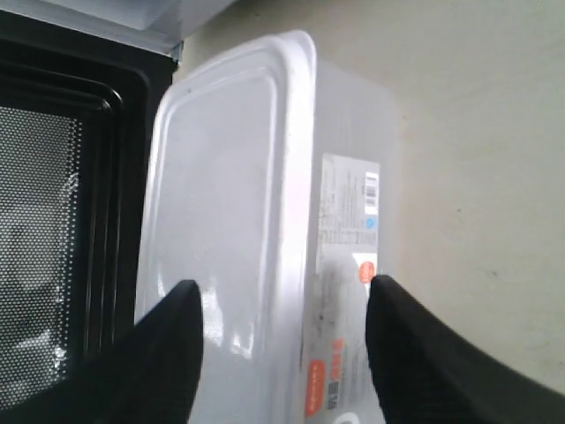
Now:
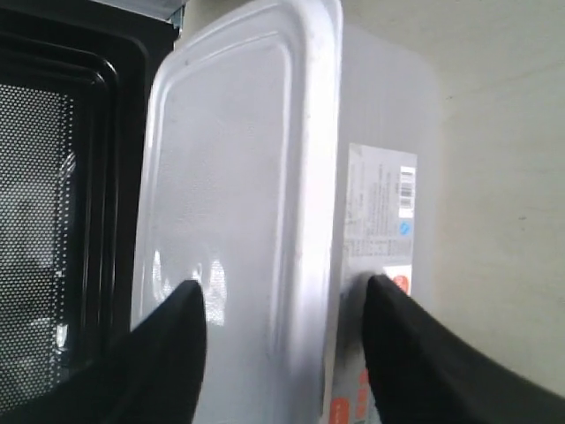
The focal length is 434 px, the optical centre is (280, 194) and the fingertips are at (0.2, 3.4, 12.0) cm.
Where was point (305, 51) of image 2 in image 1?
[287, 83]
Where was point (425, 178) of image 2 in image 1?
[388, 183]
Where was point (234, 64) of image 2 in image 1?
[229, 91]
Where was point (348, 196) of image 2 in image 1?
[321, 196]
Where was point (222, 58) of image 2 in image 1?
[220, 87]
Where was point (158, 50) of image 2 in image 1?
[159, 81]
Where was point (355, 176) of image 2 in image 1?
[327, 179]
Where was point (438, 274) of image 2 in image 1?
[399, 260]
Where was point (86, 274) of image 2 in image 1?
[90, 297]
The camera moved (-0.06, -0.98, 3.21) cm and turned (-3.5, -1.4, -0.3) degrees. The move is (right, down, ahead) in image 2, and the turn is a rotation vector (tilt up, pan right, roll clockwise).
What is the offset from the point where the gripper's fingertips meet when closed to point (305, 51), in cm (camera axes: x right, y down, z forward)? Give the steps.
Match in image 1: (287, 83)
Lens distortion: small
Corrected for the turn = (287, 83) rotated by (3.5, 1.4, 0.3) degrees = (298, 54)
Shift in x = 298 - 305 = -7 px, too small to triangulate
Estimated depth ≈ 12.2 cm
Right of the camera = (x - centre x) × depth / focal length = (305 - 280) × 12.2 / 434 = 0.7 cm
Down from the camera = (y - centre y) × depth / focal length = (51 - 194) × 12.2 / 434 = -4.0 cm
Offset = (right, down, depth) - fingertips = (0.7, -4.0, 12.2) - (0.2, 3.4, 12.0) = (0.5, -7.4, 0.2) cm
If I closed now, would that point be between the fingertips? no
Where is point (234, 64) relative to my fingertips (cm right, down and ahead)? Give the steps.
Match in image 1: (229, 91)
Lens distortion: small
Corrected for the turn = (229, 91) rotated by (3.5, 1.4, 0.3) degrees = (240, 63)
Shift in x = 240 - 234 = 6 px, too small to triangulate
Estimated depth ≈ 15.6 cm
Right of the camera = (x - centre x) × depth / focal length = (234 - 280) × 15.6 / 434 = -1.7 cm
Down from the camera = (y - centre y) × depth / focal length = (64 - 194) × 15.6 / 434 = -4.7 cm
Offset = (right, down, depth) - fingertips = (-1.7, -4.7, 15.6) - (0.2, 3.4, 12.0) = (-1.9, -8.1, 3.6) cm
If I closed now, would that point be between the fingertips? no
